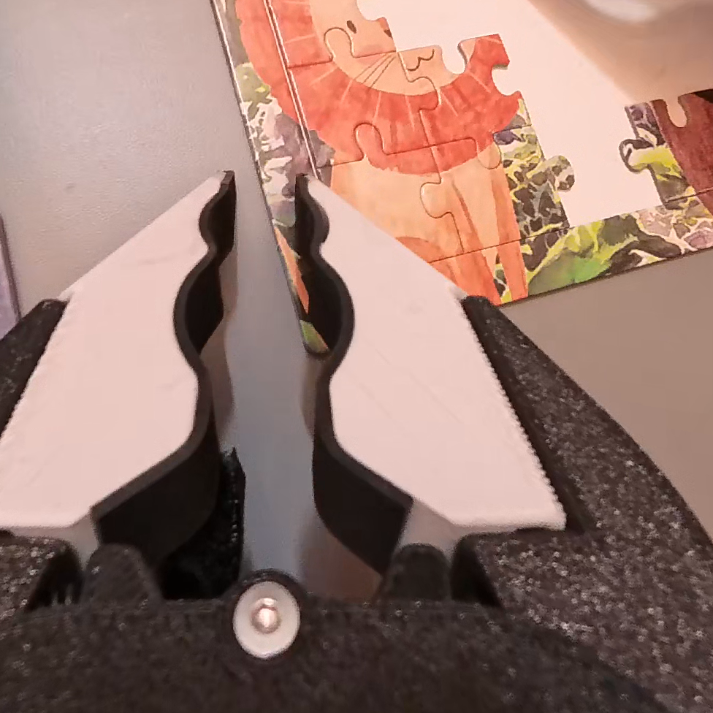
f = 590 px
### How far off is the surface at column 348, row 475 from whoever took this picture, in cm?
Maybe 8 centimeters.

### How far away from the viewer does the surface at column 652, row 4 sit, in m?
Close to 0.19 meters.

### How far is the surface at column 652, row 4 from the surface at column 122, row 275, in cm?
Roughly 19 centimeters in a straight line.

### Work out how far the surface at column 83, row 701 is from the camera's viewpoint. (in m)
Looks like 0.05 meters.

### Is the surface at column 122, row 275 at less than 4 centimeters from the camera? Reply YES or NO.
NO

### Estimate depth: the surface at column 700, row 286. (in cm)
19 centimeters from the camera.

